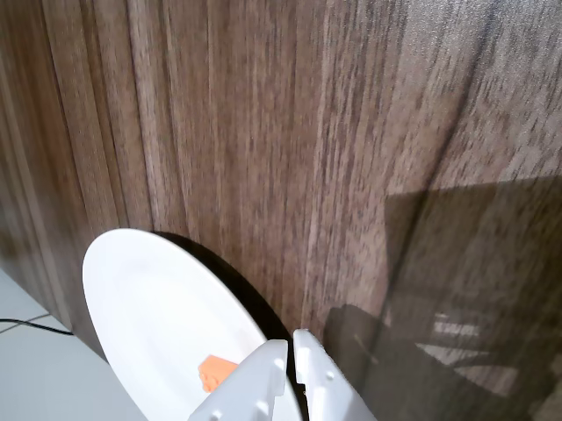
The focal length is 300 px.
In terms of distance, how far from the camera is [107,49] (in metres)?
0.14

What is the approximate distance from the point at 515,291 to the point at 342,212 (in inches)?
1.98

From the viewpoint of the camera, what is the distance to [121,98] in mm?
150

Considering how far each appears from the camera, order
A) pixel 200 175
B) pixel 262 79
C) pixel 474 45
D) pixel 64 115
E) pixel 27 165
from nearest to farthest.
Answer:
pixel 474 45, pixel 262 79, pixel 200 175, pixel 64 115, pixel 27 165

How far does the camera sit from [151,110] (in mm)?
141

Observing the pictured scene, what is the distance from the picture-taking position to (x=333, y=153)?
0.10 m

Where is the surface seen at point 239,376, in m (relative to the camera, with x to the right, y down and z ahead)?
(-0.004, 0.038, 0.078)

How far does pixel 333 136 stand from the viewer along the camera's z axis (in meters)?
0.10

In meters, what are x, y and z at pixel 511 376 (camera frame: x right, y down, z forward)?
(0.074, 0.042, 0.087)

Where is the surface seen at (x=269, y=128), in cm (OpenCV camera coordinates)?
(0.4, -3.6, 10.8)

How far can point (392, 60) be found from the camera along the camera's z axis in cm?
8.0

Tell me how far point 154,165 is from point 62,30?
0.09 meters

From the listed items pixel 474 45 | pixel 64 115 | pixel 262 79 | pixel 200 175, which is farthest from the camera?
pixel 64 115

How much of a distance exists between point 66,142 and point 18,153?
93 mm

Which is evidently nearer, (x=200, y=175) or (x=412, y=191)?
(x=412, y=191)

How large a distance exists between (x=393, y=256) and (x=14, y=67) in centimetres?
26.7

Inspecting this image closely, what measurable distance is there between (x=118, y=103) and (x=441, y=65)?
0.14 meters

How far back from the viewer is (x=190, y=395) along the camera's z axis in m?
0.20

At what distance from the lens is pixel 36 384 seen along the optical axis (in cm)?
29.5

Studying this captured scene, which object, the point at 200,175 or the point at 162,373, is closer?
the point at 200,175

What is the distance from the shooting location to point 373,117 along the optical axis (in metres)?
0.09

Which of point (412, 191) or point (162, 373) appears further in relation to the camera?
point (162, 373)

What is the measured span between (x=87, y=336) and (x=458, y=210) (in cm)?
32.7
